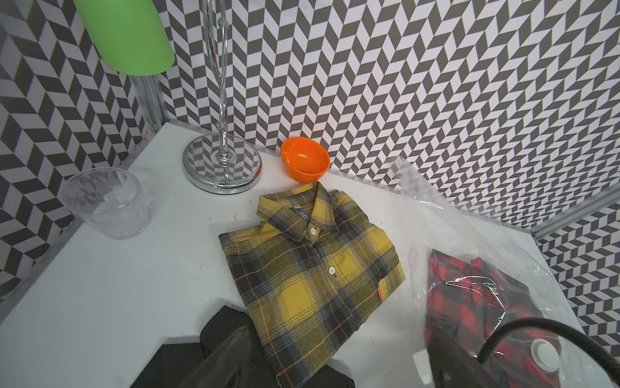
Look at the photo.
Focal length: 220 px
Distance from the end of the fingers to the shirt at pixel (x=315, y=267), please.
[1] 127 mm [2] 274 mm
2
